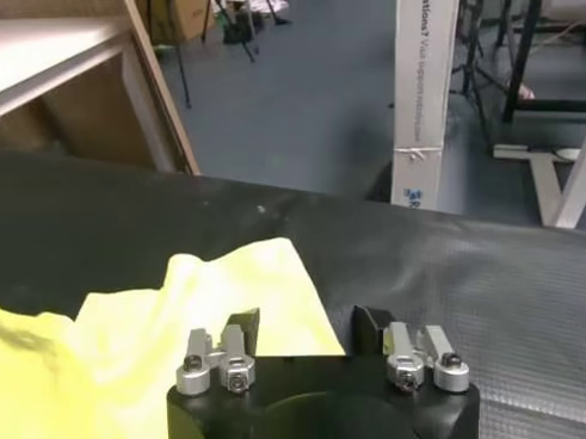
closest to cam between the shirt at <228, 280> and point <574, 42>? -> shirt at <228, 280>
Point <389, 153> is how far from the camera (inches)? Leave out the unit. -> 71.5
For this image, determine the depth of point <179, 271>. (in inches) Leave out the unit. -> 9.5
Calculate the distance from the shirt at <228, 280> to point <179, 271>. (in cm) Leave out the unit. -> 3.2
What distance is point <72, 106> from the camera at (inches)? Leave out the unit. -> 54.6
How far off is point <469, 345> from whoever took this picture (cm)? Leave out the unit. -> 20.4
